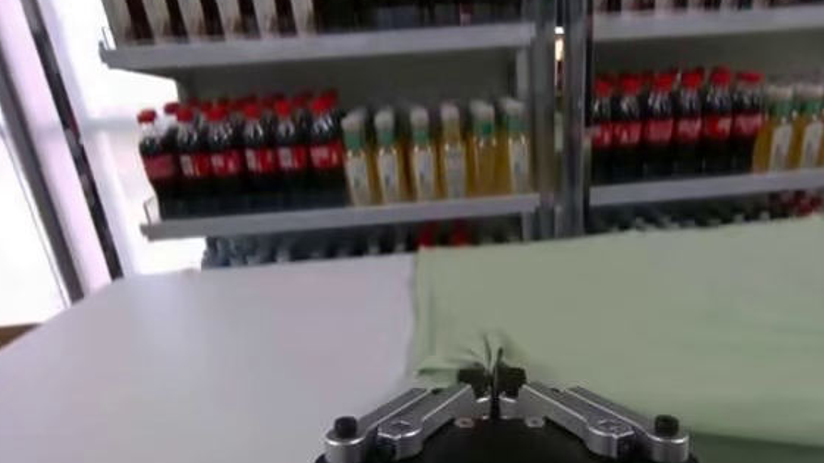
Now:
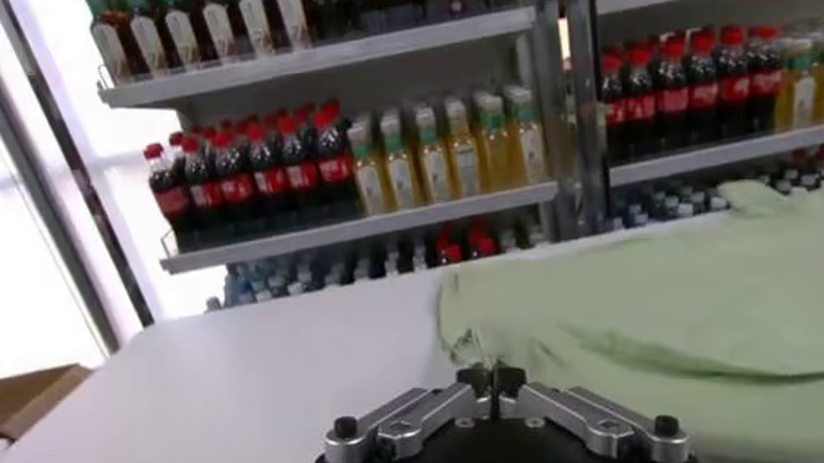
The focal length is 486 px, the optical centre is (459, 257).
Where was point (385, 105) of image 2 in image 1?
[382, 101]
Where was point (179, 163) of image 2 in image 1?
[172, 132]
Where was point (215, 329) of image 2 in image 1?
[186, 290]
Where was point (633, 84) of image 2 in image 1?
[622, 110]
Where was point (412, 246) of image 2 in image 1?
[393, 241]
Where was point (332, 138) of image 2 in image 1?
[326, 126]
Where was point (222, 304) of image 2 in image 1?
[197, 277]
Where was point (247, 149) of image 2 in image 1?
[241, 126]
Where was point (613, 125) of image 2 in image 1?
[599, 147]
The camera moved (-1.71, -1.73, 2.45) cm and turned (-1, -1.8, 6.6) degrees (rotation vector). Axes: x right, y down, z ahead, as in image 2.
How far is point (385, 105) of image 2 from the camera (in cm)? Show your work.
Match in image 1: (382, 101)
Lens distortion: small
Corrected for the turn = (382, 101) rotated by (1, 1.8, -6.6) degrees = (379, 101)
Shift in x = 379 - 385 = -6 px, too small to triangulate
Depth ≈ 132.9 cm
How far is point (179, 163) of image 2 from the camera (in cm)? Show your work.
Match in image 1: (172, 132)
Lens distortion: small
Corrected for the turn = (172, 132) rotated by (1, 1.8, -6.6) degrees = (178, 158)
Shift in y = 158 - 163 = -5 px, too small to triangulate
Depth ≈ 102.6 cm
